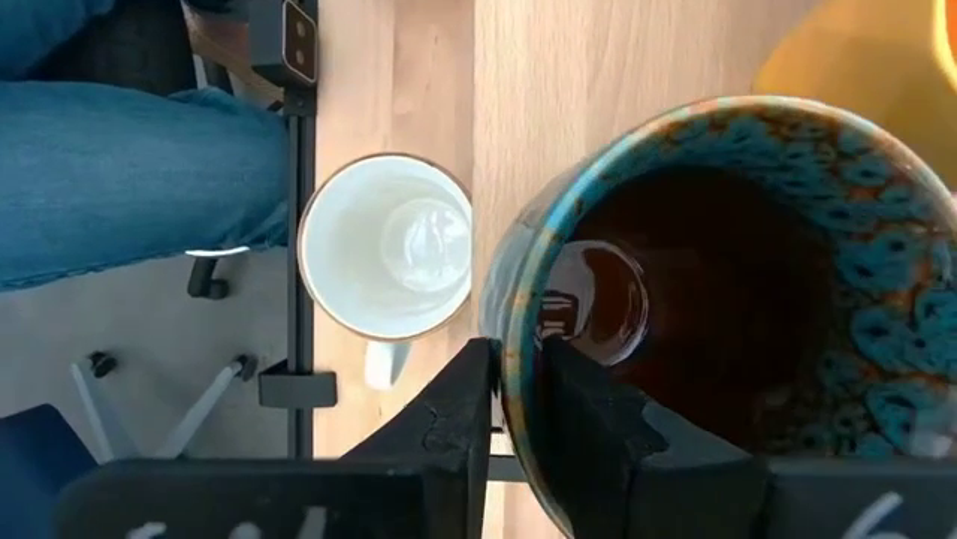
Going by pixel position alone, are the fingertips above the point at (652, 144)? No.
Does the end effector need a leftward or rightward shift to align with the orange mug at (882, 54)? For alignment with the orange mug at (882, 54), the direction of travel is right.
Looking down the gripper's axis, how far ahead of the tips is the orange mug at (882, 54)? Looking down the gripper's axis, the fingertips are behind the orange mug at (882, 54) by 3.8 cm.
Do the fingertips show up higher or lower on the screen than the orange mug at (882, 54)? The fingertips are lower in the camera image.
